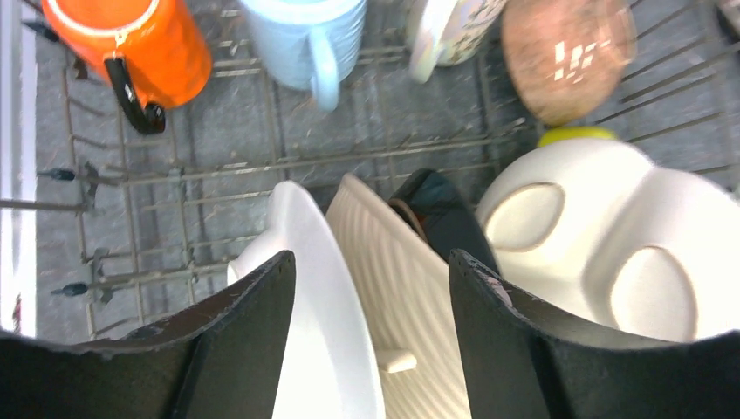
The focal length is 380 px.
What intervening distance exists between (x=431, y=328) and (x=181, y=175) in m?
0.299

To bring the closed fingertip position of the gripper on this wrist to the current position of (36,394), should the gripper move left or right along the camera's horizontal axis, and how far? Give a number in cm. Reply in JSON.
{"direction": "left", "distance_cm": 3.3}

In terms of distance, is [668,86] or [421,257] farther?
[668,86]

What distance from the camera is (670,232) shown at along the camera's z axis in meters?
0.216

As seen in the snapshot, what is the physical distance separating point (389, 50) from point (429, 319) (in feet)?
1.027

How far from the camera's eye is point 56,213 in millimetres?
358

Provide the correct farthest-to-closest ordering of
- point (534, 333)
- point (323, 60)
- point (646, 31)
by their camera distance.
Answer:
1. point (646, 31)
2. point (323, 60)
3. point (534, 333)

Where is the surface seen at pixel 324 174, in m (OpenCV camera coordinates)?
(-0.053, -0.038, 0.389)

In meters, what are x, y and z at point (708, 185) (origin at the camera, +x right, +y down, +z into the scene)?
(0.196, -0.015, 0.220)

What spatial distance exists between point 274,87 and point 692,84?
494mm

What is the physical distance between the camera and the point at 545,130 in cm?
34.3

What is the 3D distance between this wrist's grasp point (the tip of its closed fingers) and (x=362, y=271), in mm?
72

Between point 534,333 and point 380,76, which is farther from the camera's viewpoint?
point 380,76

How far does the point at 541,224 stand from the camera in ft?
0.901

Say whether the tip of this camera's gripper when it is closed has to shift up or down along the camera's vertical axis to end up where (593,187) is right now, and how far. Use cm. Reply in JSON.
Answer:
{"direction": "up", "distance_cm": 3.4}

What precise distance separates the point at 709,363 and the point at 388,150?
1.215 feet

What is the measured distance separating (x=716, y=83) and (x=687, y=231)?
0.382 metres

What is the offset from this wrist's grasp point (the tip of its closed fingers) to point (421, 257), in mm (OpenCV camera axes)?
(25, 5, 42)

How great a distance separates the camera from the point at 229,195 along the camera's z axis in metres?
0.375

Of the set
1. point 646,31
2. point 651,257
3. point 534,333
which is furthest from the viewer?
point 646,31

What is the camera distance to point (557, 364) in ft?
0.199

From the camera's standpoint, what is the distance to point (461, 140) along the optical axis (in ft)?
1.333

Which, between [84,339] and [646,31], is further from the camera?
[646,31]

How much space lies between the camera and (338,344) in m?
0.179

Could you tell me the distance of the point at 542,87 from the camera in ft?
1.004

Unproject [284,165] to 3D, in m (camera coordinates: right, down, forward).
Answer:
(-0.092, -0.046, 0.381)

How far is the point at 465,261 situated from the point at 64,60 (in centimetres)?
34.4
